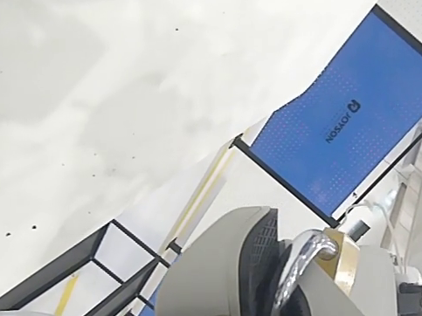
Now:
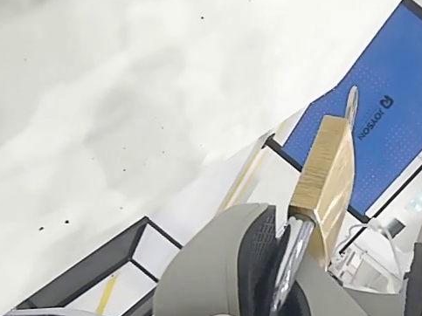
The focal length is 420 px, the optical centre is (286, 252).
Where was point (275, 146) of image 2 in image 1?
[243, 146]
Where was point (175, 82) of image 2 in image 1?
[150, 90]
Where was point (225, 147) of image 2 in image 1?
[199, 150]
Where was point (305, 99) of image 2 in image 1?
[276, 103]
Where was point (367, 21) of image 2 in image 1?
[337, 30]
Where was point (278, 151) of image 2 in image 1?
[246, 151]
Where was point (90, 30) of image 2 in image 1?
[71, 42]
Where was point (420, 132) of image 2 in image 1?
[386, 136]
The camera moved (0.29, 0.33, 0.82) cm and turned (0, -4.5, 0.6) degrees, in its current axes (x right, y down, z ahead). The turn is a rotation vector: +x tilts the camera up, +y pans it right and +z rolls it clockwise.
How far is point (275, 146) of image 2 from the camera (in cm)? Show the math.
Match in image 1: (243, 146)
Lens distortion: small
Without the rotation = (243, 146) rotated by (0, 4.5, -0.6) degrees = (275, 147)
Disparity in y = 147 − 146 = 1 px, too small to triangulate
Estimated depth ≈ 402.5 cm
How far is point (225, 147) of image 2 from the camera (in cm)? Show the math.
Match in image 1: (199, 150)
Lens distortion: small
Without the rotation = (199, 150) rotated by (0, 4.5, -0.6) degrees = (232, 152)
Disparity in x = 232 − 225 = 7 px, too small to triangulate
Estimated depth ≈ 41.6 cm
